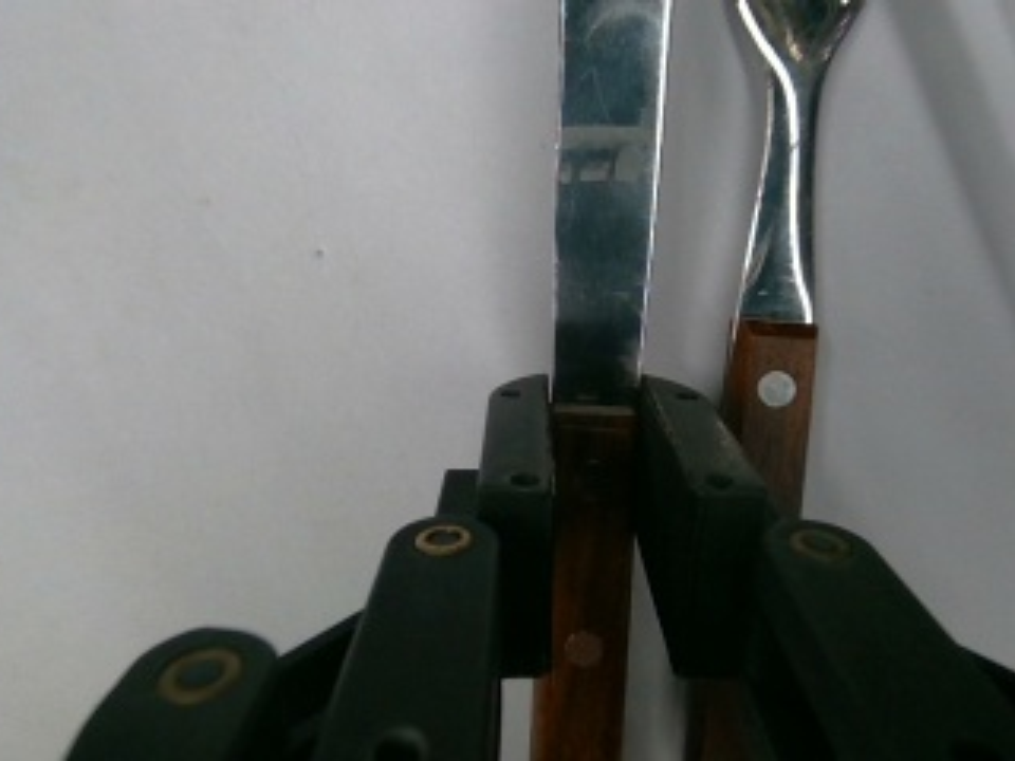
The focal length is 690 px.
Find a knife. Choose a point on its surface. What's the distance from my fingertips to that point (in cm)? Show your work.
Where the fingertips would meet: at (577, 434), depth ≈ 11.2 cm
Knife: at (613, 30), depth ≈ 8.0 cm
Ahead = object depth - fingertip depth = 8.0 - 11.2 = -3.2 cm
Right of the fingertips ≈ 0.2 cm
Down from the fingertips ≈ -5.0 cm
Total distance = sqrt(ahead^2 + right^2 + down^2) = sqrt((-3.2)^2 + 0.2^2 + (-5.0)^2) = 5.9 cm
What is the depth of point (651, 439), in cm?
8.7
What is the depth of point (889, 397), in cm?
11.4
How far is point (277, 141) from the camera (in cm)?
11.3
